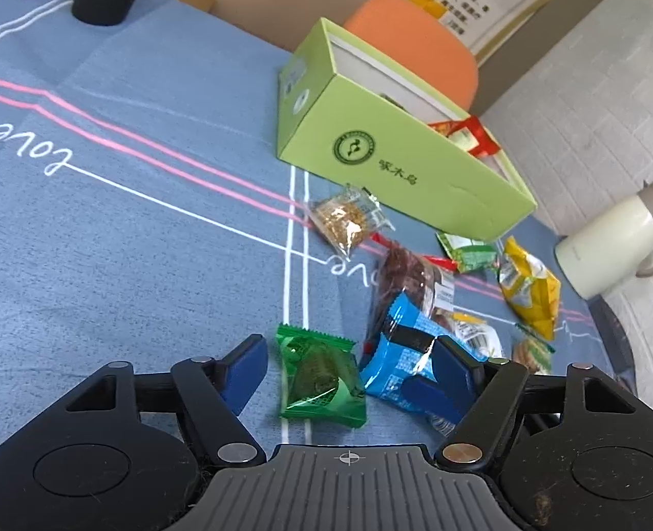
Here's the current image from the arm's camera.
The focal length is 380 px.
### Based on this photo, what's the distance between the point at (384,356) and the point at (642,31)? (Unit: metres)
They're about 1.161 m apart.

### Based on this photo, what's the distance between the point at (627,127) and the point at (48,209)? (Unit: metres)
They're about 1.052 m apart.

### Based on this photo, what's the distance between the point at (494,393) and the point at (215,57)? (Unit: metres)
They're about 0.399 m apart.

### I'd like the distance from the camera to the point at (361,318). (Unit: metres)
Close to 0.260 m.

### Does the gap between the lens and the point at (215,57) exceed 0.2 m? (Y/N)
Y.

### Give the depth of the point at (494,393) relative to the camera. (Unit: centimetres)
The camera is 8.0 cm from the point at (494,393).

